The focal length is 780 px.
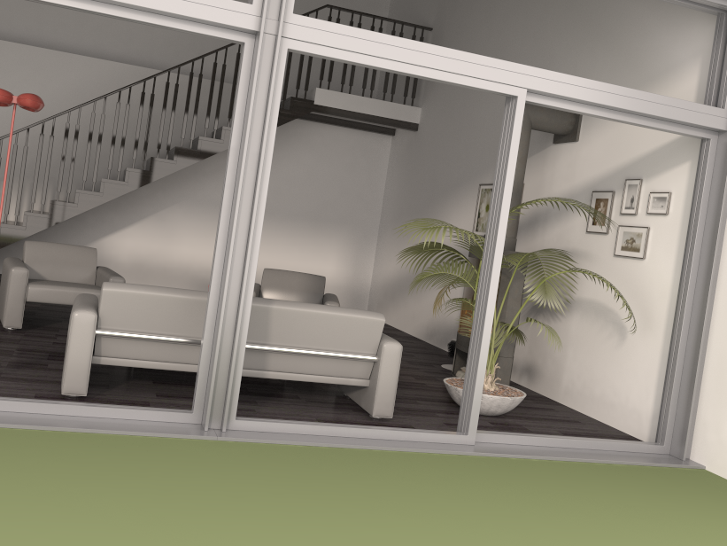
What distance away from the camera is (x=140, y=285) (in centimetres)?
467

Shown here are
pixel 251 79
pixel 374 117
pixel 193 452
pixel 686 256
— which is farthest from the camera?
pixel 374 117

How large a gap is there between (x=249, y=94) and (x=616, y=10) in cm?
394

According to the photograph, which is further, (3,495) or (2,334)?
(2,334)

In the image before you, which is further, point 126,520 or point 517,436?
point 517,436

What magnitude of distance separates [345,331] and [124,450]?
5.66 feet

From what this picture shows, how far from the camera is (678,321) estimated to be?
543 centimetres

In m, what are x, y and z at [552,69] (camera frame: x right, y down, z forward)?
(1.83, -1.96, 7.59)

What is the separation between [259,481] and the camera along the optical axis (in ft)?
12.1

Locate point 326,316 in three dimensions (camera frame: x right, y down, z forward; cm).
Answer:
(-24, 28, 501)

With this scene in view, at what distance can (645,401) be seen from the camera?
232 inches

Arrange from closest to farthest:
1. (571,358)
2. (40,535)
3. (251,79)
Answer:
(40,535) < (251,79) < (571,358)

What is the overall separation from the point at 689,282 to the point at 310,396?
8.90ft

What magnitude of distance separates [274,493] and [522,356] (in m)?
4.41

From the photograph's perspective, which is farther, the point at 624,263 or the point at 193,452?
the point at 624,263

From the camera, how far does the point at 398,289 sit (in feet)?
35.0

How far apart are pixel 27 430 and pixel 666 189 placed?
4.64m

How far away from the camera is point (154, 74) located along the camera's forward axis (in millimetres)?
10470

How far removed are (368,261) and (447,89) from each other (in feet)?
9.72

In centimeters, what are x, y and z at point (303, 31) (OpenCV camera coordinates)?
(-33, -134, 430)

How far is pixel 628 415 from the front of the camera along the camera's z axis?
6.04 meters

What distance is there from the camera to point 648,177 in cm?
611

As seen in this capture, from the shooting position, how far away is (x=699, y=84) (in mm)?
5708
